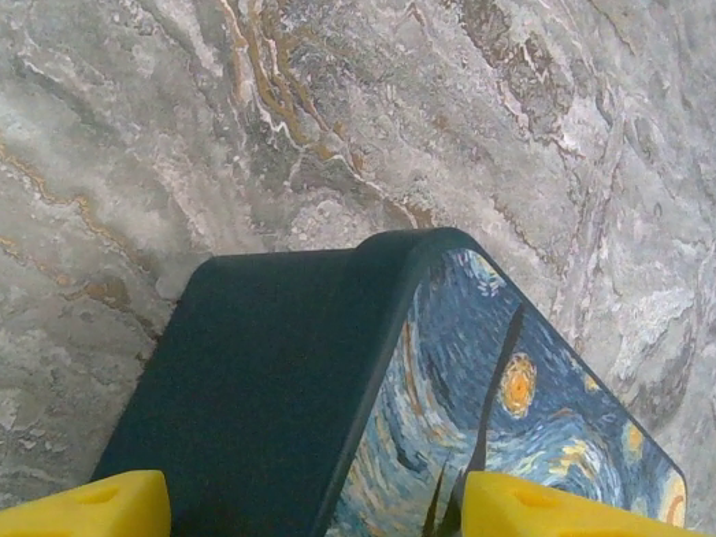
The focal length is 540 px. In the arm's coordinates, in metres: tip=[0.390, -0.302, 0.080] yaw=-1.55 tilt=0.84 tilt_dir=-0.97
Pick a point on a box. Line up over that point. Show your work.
Box: at (260, 381)
Spot straight below the gripper: (309, 498)
Error right in the image ≈ -0.002 m
Error up in the image ≈ 0.019 m
Image right, in the arm's axes = (cos(yaw), sin(yaw)) = (cos(-1.55), sin(-1.55)) = (0.021, -1.000)
Image up, in the arm's axes = (-sin(yaw), cos(yaw)) = (1.000, 0.021)
Move = error right · image right + error up · image up = -0.002 · (0.021, -1.000) + 0.019 · (1.000, 0.021) = (0.019, 0.002) m
Target = tip + move = (0.390, -0.302) + (0.019, 0.002) = (0.409, -0.300) m
Length of the move = √(0.019² + 0.002²) = 0.019 m
Lined up to begin with (within 0.02 m)? 0.019 < 0.02, so yes
